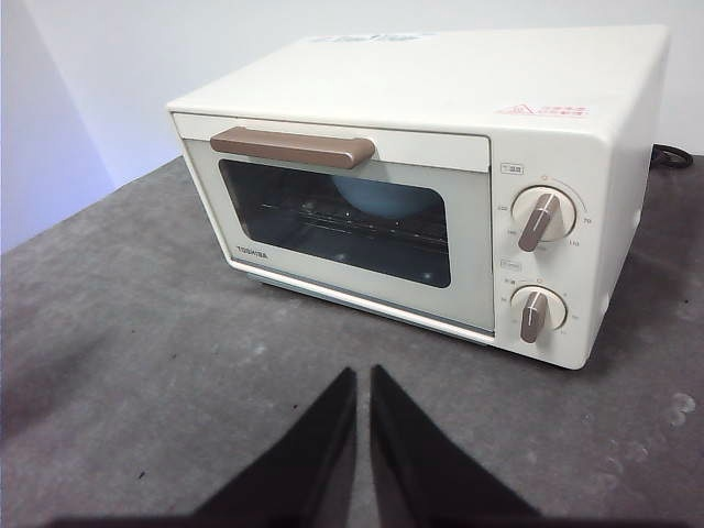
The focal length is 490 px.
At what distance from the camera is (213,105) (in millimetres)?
405

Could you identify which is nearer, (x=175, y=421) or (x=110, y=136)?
(x=175, y=421)

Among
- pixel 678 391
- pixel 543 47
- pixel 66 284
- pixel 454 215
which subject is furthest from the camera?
pixel 66 284

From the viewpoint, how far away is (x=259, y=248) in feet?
1.61

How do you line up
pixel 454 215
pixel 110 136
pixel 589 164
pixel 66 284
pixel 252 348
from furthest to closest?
pixel 110 136 > pixel 66 284 > pixel 252 348 > pixel 454 215 > pixel 589 164

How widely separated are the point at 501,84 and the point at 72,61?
96.9 cm

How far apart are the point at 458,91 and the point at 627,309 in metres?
0.24

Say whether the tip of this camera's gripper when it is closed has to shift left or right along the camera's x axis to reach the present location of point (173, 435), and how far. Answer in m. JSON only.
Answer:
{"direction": "left", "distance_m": 0.150}

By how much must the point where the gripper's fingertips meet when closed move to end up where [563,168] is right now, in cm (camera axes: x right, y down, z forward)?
(10.9, -8.1, 14.7)

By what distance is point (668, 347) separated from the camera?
0.39m

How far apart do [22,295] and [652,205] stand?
0.74 m

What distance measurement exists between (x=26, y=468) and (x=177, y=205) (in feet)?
1.40

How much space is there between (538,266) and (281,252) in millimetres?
250

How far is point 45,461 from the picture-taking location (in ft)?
1.30

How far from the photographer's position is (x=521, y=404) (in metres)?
0.37

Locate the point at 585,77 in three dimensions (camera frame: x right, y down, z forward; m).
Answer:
(0.143, -0.118, 0.317)

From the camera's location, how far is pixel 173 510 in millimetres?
345

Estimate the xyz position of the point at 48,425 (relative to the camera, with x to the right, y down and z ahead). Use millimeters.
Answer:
(-268, 140, 428)

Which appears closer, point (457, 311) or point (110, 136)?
point (457, 311)

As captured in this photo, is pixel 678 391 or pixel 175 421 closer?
pixel 678 391

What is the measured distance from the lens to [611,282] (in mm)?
371

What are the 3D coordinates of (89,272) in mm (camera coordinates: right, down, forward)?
(-340, 12, 626)

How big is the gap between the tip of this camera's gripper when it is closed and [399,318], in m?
0.31

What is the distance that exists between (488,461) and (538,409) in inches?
2.23

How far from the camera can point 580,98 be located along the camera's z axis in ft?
0.95

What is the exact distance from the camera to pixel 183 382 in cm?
44.2

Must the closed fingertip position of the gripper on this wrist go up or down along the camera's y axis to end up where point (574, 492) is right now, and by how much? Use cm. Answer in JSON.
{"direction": "down", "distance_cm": 11.3}
